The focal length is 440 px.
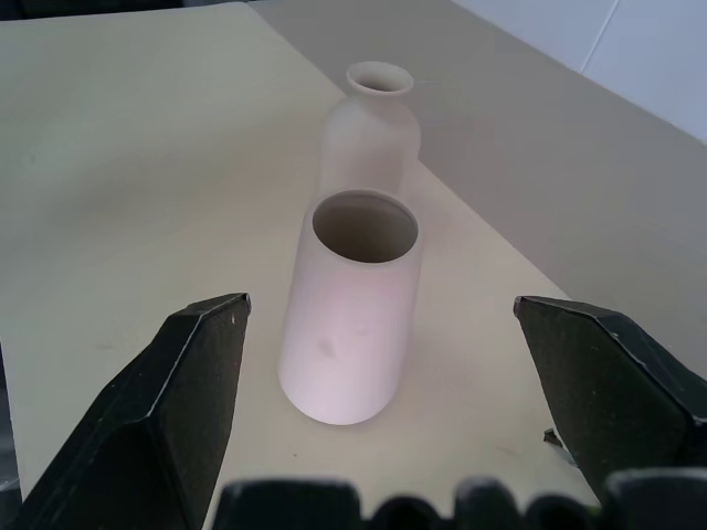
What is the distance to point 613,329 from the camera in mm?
73

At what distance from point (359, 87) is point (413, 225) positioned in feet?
0.460

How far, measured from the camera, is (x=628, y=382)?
2.66 inches

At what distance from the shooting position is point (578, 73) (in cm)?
70.3

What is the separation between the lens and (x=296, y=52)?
0.655 meters

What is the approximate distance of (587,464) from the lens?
7.7 cm

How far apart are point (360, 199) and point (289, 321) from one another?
0.080m

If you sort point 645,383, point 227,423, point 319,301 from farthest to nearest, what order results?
point 319,301
point 227,423
point 645,383

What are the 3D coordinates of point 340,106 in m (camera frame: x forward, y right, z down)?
(0.314, -0.005, -0.114)

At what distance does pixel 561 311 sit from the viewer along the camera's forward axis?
0.085 meters

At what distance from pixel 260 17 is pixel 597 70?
545 mm

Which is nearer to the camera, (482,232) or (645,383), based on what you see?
(645,383)

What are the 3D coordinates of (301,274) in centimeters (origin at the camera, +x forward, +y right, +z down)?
(21.5, -2.3, 0.5)

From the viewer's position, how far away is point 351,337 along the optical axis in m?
0.215

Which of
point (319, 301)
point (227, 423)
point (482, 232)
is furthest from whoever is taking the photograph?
point (482, 232)

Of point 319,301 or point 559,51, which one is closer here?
point 319,301

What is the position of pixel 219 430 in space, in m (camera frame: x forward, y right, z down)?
(0.080, -0.024, 0.031)

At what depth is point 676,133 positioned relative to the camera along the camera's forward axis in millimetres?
636

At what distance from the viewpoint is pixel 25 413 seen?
0.861ft

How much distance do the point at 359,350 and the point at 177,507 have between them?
0.161 meters

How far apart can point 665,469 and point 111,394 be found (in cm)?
8.0

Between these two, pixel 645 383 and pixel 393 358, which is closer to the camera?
pixel 645 383

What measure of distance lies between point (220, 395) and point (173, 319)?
0.057 ft
